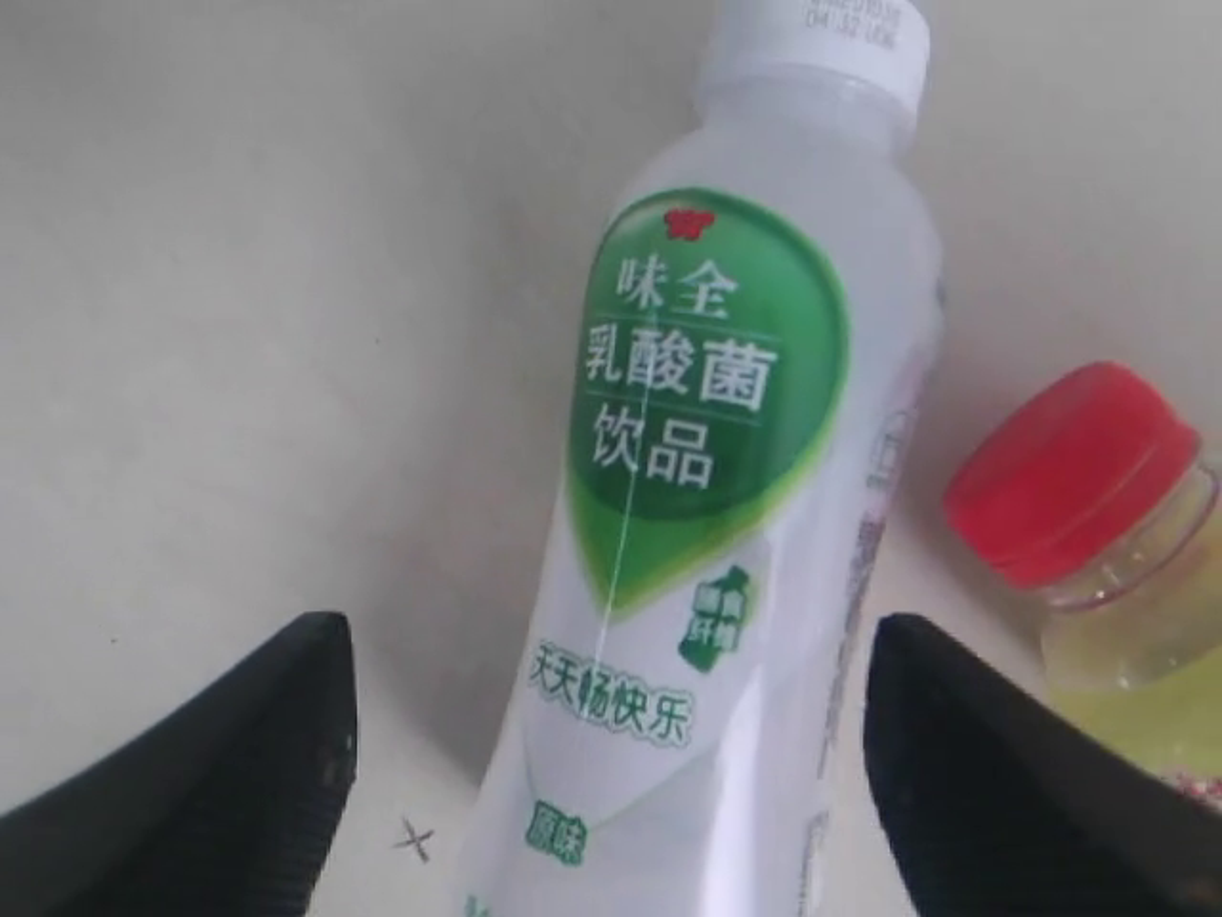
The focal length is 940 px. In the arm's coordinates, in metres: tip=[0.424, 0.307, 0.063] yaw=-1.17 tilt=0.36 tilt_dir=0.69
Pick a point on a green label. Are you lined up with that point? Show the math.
Green label: at (711, 476)
Where the gripper would land: (618, 628)
Gap right in the picture: about 0.014 m
Gap up in the picture: about 0.023 m
Picture right, in the arm's axes = (cos(yaw), sin(yaw)) = (cos(-1.17), sin(-1.17)) = (0.390, -0.921)
Picture up, in the arm's axes = (-sin(yaw), cos(yaw)) = (0.921, 0.390)
Move = gap right * picture right + gap up * picture up = 0.014 * (0.390, -0.921) + 0.023 * (0.921, 0.390) = (0.027, -0.004) m
Target = tip + move = (0.424, 0.307) + (0.027, -0.004) = (0.451, 0.303) m
Distance to move = sqrt(0.027^2 + (-0.004)^2) = 0.027 m
Lined up (within 0.02 m)? 0.027 >= 0.02, so no
